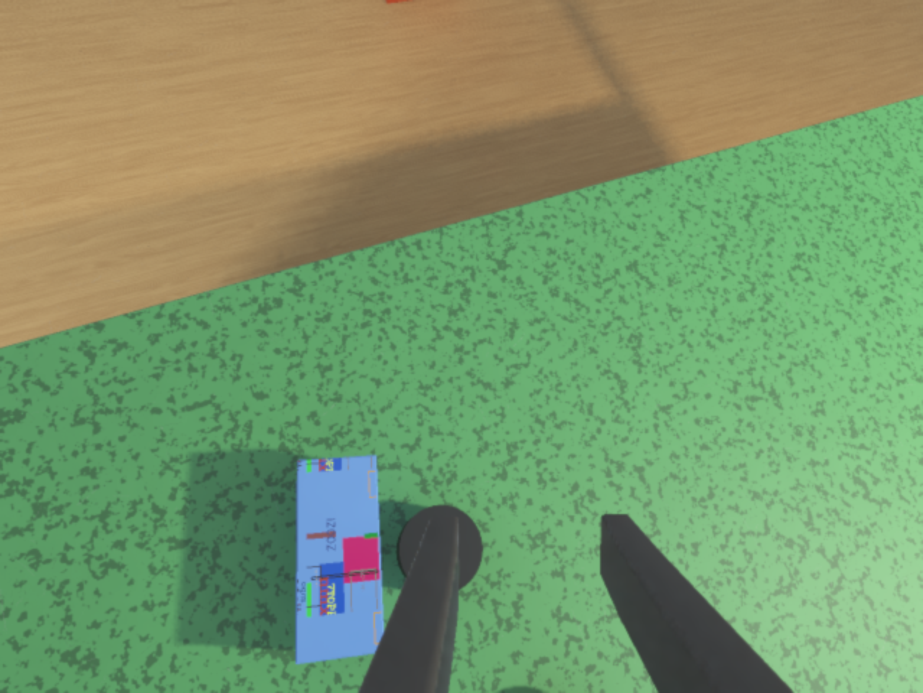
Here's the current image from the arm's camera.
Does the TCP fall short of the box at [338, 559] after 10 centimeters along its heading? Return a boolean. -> True
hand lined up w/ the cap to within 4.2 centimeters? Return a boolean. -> False
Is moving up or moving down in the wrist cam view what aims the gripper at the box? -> down
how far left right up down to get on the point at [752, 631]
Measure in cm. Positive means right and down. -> +17.9, +17.8
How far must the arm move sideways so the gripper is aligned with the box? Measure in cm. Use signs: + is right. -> -8.6
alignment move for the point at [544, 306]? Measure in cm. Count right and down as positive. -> +4.6, -3.6
